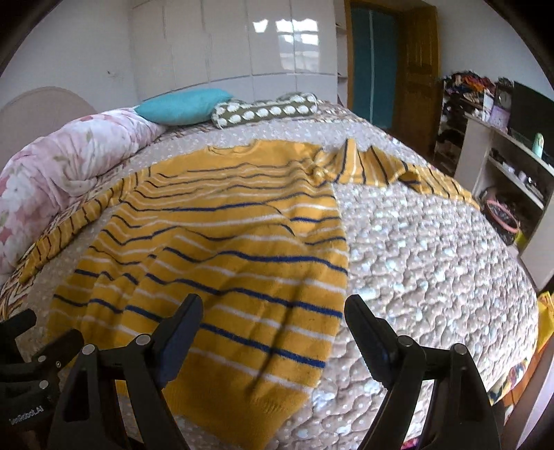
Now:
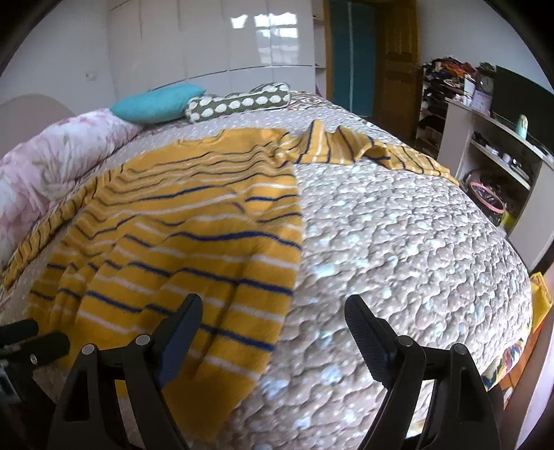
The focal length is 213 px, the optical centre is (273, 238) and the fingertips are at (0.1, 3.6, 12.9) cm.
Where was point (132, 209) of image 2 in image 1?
[169, 219]
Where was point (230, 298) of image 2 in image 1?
[285, 320]
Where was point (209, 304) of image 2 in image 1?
[264, 325]
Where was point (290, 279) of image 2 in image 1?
[339, 302]
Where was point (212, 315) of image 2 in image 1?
[269, 335]
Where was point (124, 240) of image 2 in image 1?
[165, 253]
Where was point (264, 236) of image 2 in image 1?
[317, 262]
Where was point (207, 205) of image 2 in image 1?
[253, 223]
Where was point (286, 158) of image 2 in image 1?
[325, 177]
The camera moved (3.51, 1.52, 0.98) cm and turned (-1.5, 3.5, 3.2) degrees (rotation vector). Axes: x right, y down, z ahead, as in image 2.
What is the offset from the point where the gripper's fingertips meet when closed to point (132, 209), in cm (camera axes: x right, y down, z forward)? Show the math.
In image 1: (169, 219)
Lens distortion: too large to triangulate
Estimated depth ≈ 25.1 cm
Right of the camera ≈ -19.9 cm
Down from the camera ≈ -4.1 cm
From the fingertips = (right, down, depth) - fingertips = (-19.9, -4.1, 25.1) - (0.1, 3.6, 12.9) = (-20.0, -7.7, 12.2) cm
Between the fingers? no
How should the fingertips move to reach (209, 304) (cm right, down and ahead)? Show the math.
In image 1: (264, 325)
Lens distortion: too large to triangulate
Estimated depth ≈ 14.7 cm
Right of the camera ≈ -4.7 cm
Down from the camera ≈ 4.9 cm
From the fingertips = (right, down, depth) - fingertips = (-4.7, 4.9, 14.7) - (0.1, 3.6, 12.9) = (-4.8, 1.3, 1.8) cm
Between the fingers? maybe
